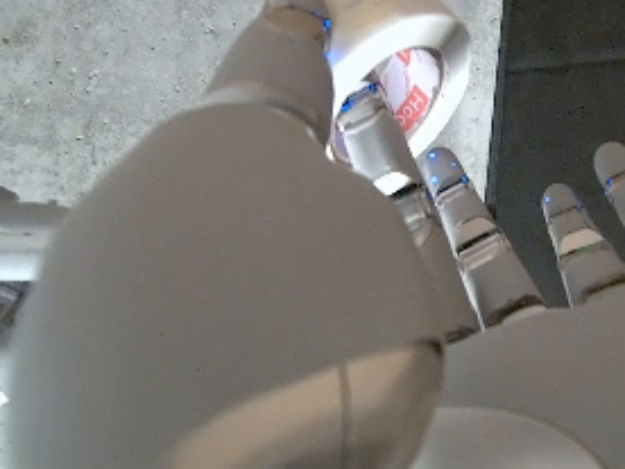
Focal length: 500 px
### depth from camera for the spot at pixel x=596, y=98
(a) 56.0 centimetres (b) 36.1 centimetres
a

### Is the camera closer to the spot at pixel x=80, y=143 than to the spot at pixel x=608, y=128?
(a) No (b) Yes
a

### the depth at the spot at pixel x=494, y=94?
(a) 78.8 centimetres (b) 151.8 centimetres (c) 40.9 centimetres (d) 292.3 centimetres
a

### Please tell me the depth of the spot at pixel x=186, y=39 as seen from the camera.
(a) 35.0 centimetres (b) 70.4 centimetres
b

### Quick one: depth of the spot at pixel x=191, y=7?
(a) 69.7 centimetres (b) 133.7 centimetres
a

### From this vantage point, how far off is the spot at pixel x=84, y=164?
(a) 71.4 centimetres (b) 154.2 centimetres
a

